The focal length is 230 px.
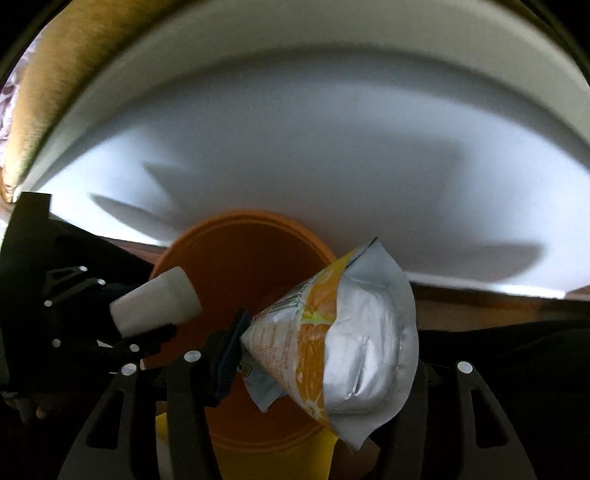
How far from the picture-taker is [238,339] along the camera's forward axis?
94 millimetres

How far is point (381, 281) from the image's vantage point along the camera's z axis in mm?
74

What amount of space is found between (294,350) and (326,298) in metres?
0.019

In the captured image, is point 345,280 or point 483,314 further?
point 483,314

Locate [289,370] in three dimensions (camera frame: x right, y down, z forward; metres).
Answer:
(-0.003, 0.036, 0.066)

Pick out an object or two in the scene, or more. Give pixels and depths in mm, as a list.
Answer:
- orange-and-silver pouch (342, 354): 58 mm

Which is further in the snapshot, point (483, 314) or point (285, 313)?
point (483, 314)

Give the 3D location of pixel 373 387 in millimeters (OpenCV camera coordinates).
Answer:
(22, 38, 54)

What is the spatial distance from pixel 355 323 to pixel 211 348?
0.059 meters

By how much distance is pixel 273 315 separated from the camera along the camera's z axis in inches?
3.20

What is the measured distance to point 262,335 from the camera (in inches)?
3.13

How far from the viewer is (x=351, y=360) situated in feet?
0.187

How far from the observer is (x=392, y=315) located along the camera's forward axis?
6.6cm

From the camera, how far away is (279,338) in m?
0.073

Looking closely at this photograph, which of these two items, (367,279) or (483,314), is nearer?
(367,279)

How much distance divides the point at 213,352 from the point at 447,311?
1.358 feet

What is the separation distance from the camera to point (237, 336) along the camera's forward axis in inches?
3.73

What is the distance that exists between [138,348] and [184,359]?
0.201 feet
